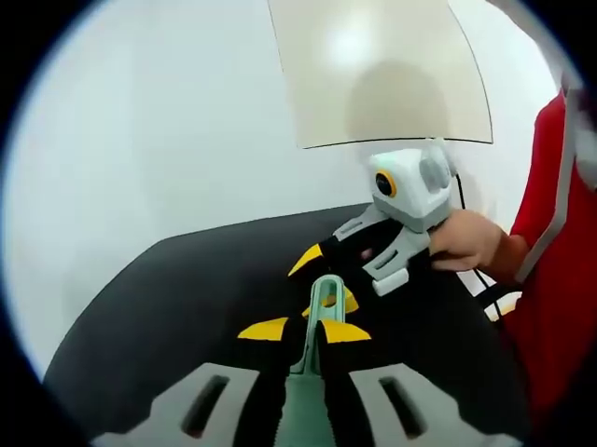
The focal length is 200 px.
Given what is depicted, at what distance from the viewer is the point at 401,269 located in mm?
143

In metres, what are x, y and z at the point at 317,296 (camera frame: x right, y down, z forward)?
(0.009, 0.051, 0.141)

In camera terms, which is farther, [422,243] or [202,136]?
[202,136]

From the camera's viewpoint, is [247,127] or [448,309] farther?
[247,127]

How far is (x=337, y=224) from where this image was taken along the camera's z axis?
0.37 m

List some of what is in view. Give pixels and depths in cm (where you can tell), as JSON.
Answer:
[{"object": "white wall", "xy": [187, 120], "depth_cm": 39.3}, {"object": "mint-green plastic handle", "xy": [311, 372], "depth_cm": 9.4}, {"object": "pale beige panel", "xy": [382, 66]}, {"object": "black tabletop", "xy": [187, 289], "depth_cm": 25.4}]

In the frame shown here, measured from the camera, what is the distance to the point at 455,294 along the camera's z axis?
5.95 inches

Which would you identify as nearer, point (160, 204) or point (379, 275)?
point (379, 275)

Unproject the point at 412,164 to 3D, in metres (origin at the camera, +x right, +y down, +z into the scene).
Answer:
(0.085, -0.051, 0.133)

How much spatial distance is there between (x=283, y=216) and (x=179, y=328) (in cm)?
34.6

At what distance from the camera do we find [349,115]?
384mm

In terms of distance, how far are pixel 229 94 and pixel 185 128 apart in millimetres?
151

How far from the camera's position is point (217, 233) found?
46.3cm

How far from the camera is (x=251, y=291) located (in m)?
0.23

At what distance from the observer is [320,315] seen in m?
0.13

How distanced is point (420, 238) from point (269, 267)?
0.20 metres

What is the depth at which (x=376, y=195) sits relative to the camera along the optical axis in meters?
0.19

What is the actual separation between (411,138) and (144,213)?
32.00 inches
